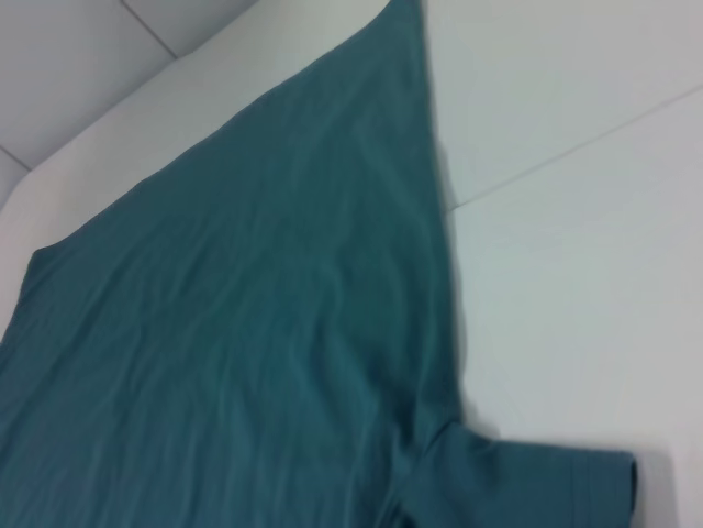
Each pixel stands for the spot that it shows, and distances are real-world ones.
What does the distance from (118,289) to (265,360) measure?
258 millimetres

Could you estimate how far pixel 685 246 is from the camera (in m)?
0.27

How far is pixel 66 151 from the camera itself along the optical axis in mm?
1058

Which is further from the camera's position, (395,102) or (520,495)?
(395,102)

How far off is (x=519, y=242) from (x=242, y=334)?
0.19 metres

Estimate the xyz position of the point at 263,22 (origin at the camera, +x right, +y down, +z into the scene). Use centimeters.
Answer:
(-11.4, -29.6, 81.1)

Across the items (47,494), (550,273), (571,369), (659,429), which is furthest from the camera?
(47,494)

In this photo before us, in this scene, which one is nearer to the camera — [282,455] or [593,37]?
[282,455]

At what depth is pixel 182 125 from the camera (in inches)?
30.25

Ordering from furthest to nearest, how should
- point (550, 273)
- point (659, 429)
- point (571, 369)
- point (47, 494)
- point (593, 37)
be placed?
point (47, 494) → point (593, 37) → point (550, 273) → point (571, 369) → point (659, 429)

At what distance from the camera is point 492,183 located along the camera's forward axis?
1.203 feet

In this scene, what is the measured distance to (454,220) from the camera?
1.202 feet

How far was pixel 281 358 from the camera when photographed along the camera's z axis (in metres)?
0.39

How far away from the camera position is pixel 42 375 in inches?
22.98

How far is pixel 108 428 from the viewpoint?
45.9 centimetres

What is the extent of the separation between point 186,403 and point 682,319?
291 millimetres

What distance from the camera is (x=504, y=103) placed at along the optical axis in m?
0.40

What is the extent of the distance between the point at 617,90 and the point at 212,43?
2.201ft

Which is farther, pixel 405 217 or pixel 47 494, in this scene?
pixel 47 494

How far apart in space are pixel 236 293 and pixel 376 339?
6.07 inches

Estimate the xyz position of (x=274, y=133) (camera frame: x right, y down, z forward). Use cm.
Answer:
(-7.4, -11.8, 59.0)

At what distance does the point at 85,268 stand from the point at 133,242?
0.08 meters

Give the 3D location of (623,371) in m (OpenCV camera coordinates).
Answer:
(0.101, 0.039, 0.254)
